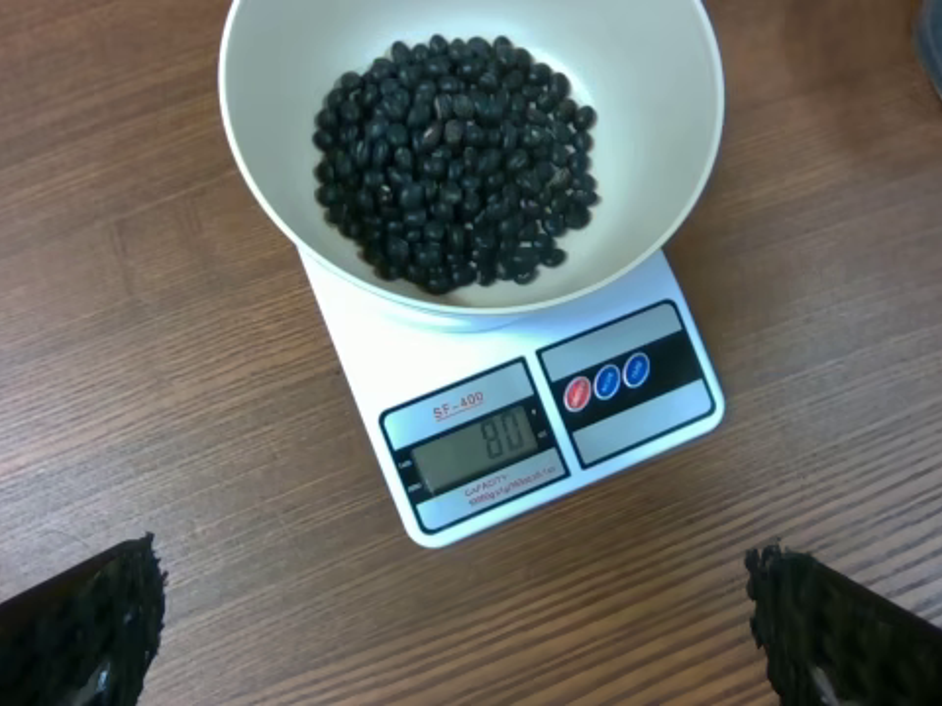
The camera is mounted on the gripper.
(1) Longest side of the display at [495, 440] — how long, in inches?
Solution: 2.0
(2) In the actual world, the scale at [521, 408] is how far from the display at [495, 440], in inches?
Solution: 0.7
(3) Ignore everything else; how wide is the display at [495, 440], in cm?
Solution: 2.0
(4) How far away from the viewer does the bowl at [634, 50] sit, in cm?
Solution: 25.1
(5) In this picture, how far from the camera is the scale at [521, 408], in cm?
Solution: 27.4
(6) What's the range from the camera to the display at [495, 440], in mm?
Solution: 272
